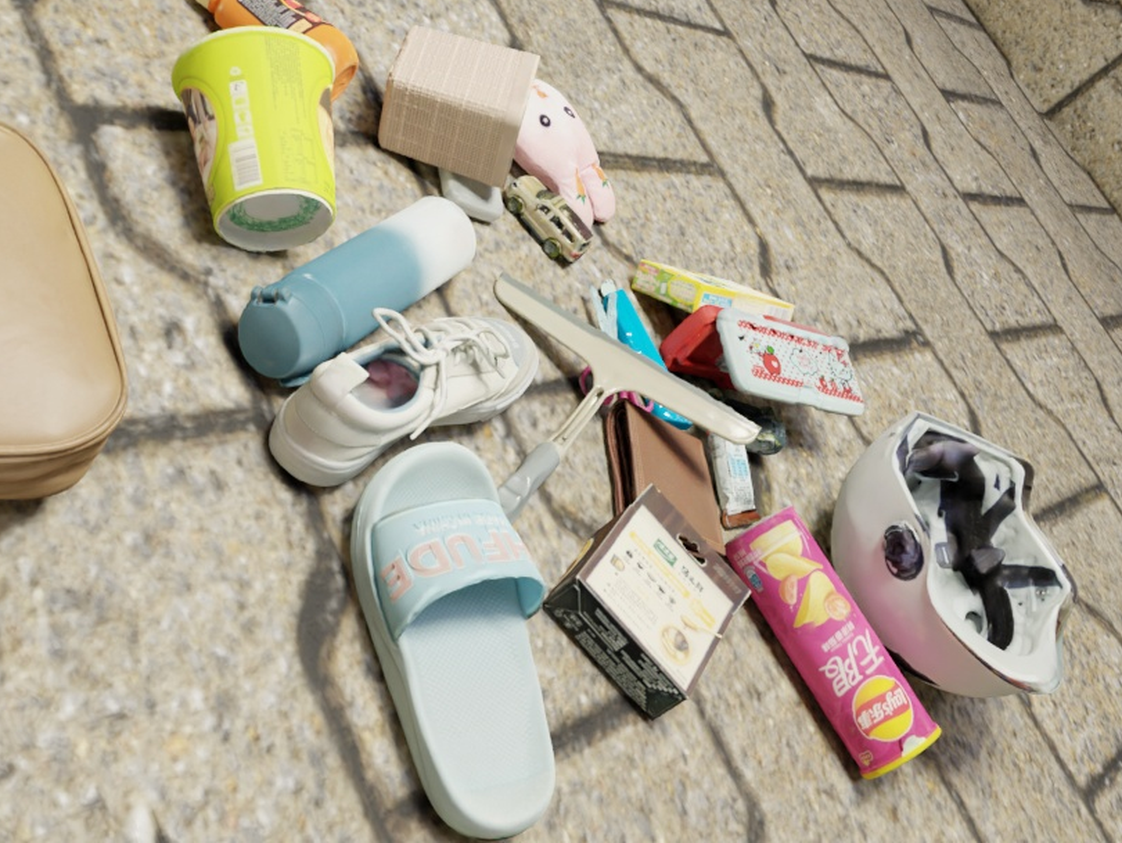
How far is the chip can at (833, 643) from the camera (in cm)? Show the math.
Edge pixels: (752, 525), (906, 761)
Physical size across the line of sight: about 22.4 cm
Size in pixels = sqrt((906 - 752)^2 + (761 - 525)^2) = 282 px
Focal length: about 1270 px
Distance from the camera = focal length * physical size / size in pixels = 1270 * 22.4 / 282 = 100.9 cm
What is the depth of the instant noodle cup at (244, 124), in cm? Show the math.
Edge pixels: (253, 26), (253, 252)
Physical size across the line of sight: about 15.5 cm
Size in pixels = 252 - 26 = 226 px
Distance from the camera = focal length * physical size / size in pixels = 1270 * 15.5 / 226 = 87.1 cm
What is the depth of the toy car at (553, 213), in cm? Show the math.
Edge pixels: (510, 177), (581, 256)
Physical size across the line of sight: about 9.5 cm
Size in pixels = sqrt((581 - 510)^2 + (256 - 177)^2) = 106 px
Distance from the camera = focal length * physical size / size in pixels = 1270 * 9.5 / 106 = 113.8 cm
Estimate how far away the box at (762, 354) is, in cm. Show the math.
Edge pixels: (660, 344), (863, 399)
Physical size across the line of sight: about 19.2 cm
Size in pixels = sqrt((863 - 660)^2 + (399 - 344)^2) = 210 px
Distance from the camera = focal length * physical size / size in pixels = 1270 * 19.2 / 210 = 116.1 cm
